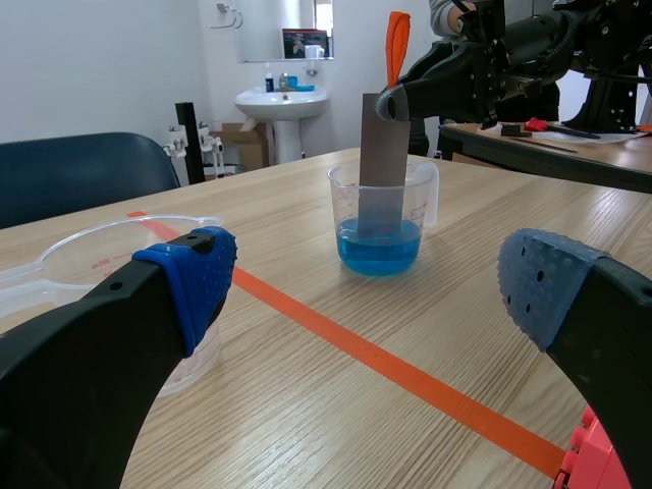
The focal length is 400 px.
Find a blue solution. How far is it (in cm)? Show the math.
Pixel: (385, 254)
Edge pixels: (338, 246), (418, 249)
Size in the image = √((418 − 338)² + (249 − 246)²) = 80 px
Real size ≈ 7.3 cm
Distance = focal length × real size ÷ size in the image = 400 × 7.3 ÷ 80 = 36.5 cm
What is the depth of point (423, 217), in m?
0.357
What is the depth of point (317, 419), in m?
0.218
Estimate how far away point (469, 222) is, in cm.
48.4
